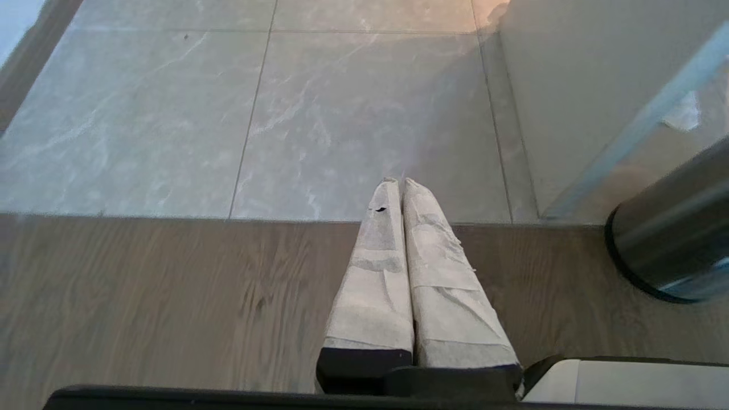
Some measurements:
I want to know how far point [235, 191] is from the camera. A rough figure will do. 83 centimeters
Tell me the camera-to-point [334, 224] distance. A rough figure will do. 80 centimeters
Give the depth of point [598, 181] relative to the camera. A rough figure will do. 65 centimeters
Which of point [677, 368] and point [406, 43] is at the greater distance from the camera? point [406, 43]
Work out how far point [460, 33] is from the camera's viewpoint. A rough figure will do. 108 centimeters
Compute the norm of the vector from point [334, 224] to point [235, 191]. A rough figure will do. 24 centimeters
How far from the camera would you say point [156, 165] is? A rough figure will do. 86 centimeters
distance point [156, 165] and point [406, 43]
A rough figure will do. 74 centimeters
